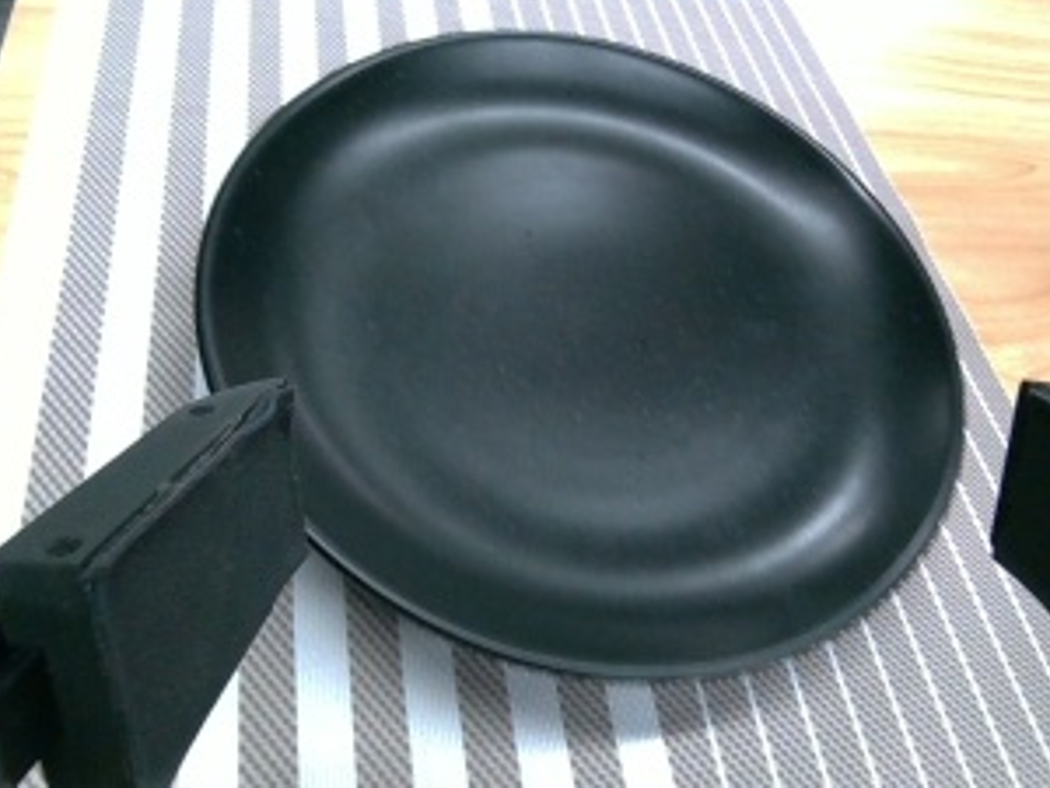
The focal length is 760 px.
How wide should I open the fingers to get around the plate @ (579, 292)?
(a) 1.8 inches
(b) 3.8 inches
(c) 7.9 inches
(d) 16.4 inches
(c) 7.9 inches

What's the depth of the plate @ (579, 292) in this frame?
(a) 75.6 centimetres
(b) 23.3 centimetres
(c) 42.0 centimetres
(b) 23.3 centimetres

